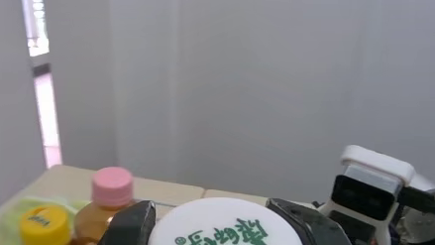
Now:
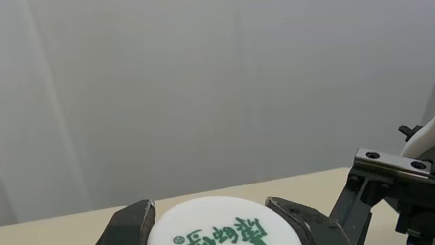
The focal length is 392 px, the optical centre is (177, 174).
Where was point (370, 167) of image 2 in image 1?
moved
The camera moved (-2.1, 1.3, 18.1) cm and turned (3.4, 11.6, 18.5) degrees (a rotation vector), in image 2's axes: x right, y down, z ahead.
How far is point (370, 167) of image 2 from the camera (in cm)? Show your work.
In image 1: it moved, so can't triangulate
Estimated depth ~ 15.8 cm
